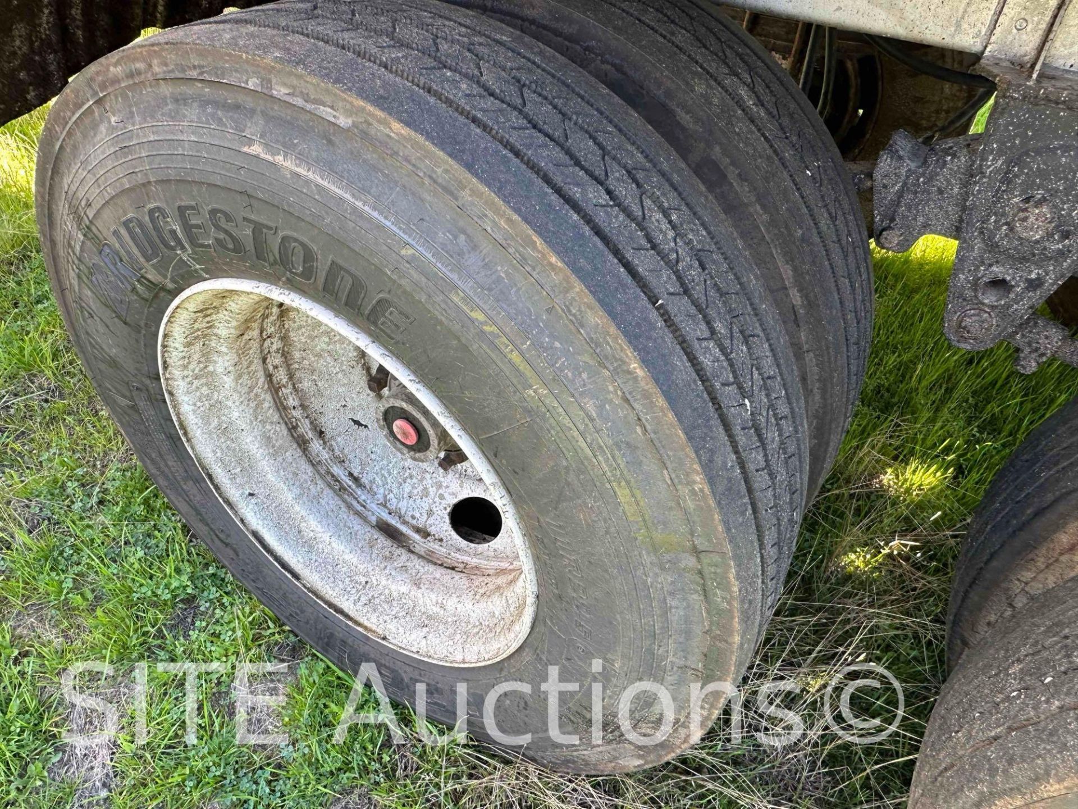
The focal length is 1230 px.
How far away from the viewer does the white steel wheel rim seen at <345, 472> sit? Round it. Tell me briefly. -> Around 1.6 m.
Estimate how far from the lens point <627, 669> is. Round it. Tell me briefly. -> Roughly 1.2 m.
Estimate the extra distance from the camera to point <241, 445> compared with point <756, 452>. Round it. Tell me briefly. -> It's 0.4 m farther away.
distance from camera to point <360, 164>? Round it. Tell me briefly. -> 1.1 m.
Work out how far point <756, 452> is from the white steel wheel rim seen at <345, 472>. Round it. Tell me briefly. -> About 0.6 m apart.
What distance separates point <360, 164> from point <627, 669>? Round it. Tell me briefly. -> Approximately 0.6 m.
